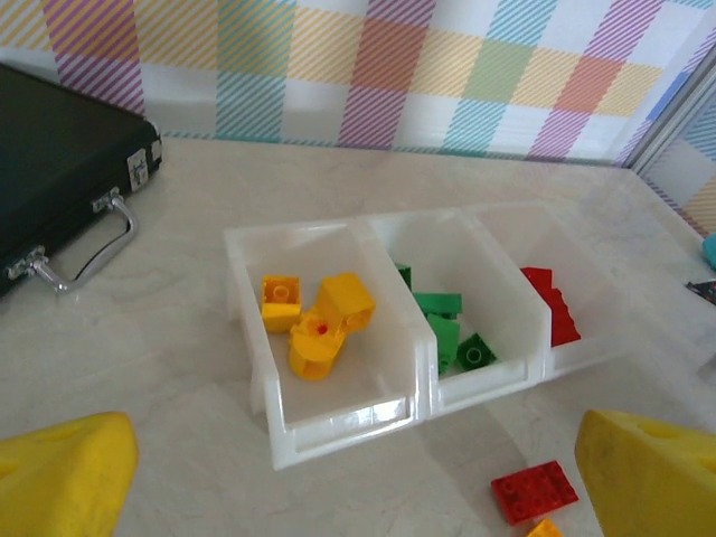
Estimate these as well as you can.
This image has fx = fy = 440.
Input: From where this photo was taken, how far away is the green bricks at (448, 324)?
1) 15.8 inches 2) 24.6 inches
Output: 1
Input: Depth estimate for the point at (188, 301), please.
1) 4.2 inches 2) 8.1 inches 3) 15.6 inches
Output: 3
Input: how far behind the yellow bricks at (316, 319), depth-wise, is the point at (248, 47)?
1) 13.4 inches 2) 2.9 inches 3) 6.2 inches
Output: 3
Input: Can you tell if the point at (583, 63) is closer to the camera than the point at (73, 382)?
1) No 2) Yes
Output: 1
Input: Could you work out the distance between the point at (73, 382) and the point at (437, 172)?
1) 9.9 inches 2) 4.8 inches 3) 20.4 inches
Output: 3
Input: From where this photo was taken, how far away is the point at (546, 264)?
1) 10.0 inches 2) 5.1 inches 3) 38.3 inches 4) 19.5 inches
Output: 4
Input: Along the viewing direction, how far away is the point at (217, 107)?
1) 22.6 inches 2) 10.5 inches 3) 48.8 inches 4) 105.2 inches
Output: 1
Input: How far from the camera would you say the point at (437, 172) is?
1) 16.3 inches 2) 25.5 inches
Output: 2
